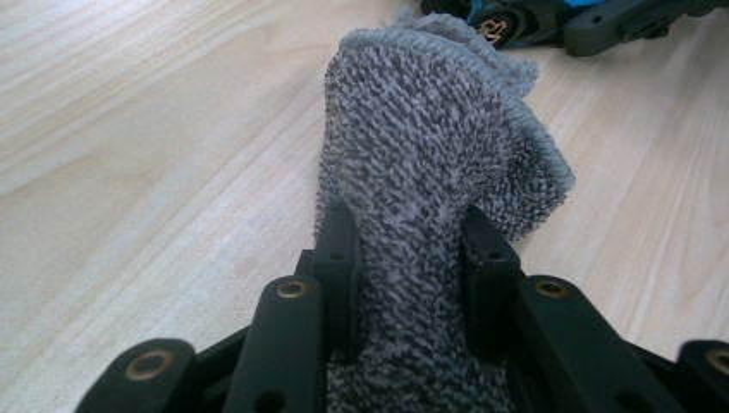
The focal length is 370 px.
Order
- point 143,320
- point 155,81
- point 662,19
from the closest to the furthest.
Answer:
1. point 143,320
2. point 155,81
3. point 662,19

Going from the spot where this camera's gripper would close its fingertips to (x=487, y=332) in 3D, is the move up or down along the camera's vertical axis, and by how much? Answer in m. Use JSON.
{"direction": "down", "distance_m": 0.017}

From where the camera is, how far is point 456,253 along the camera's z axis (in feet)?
0.256

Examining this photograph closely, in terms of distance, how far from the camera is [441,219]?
78 millimetres

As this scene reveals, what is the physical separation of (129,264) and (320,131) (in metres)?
0.074

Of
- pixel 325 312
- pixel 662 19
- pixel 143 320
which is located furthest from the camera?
pixel 662 19

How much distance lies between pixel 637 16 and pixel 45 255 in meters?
0.224

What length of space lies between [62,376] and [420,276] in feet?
0.318

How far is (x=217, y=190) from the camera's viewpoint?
12.1 cm

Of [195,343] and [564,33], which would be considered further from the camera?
[564,33]

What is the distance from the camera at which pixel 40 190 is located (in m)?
0.110

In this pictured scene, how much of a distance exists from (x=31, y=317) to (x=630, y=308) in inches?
7.50

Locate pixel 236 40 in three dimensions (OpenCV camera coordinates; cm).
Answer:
(-4.9, -6.4, 14.2)

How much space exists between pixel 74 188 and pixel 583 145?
189 mm

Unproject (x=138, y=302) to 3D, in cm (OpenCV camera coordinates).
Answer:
(-6.4, 2.7, 10.5)

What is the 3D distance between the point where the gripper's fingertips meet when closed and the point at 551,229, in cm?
6.7

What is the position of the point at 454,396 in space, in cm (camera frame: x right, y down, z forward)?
(1.7, 3.7, 7.2)

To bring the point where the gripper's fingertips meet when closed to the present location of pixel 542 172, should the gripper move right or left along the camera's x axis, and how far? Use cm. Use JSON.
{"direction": "right", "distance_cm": 3.7}

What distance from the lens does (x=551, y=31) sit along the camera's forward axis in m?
0.161

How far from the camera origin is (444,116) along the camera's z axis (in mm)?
79

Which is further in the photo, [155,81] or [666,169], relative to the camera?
[666,169]

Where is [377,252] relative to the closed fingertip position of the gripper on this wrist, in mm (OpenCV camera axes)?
(-7, 2, -35)

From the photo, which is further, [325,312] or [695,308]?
[695,308]

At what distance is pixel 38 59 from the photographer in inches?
4.88

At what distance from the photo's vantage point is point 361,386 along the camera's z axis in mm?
75

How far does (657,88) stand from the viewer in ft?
0.595
